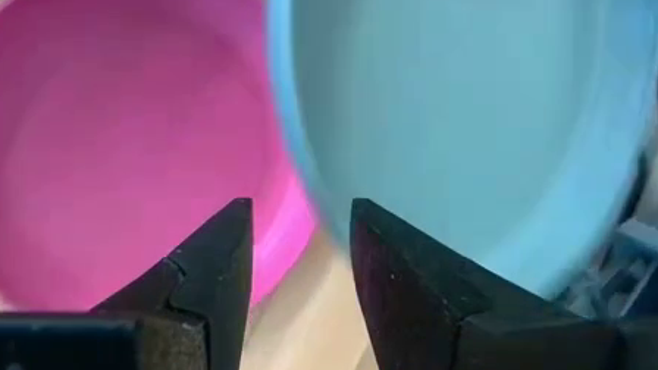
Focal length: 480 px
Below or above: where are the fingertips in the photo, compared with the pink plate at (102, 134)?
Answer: Below.
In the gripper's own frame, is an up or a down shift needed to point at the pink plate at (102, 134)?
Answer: Down.
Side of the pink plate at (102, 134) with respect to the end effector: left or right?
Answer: Left.
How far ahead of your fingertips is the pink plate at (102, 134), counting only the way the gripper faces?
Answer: Approx. 13.6 centimeters.
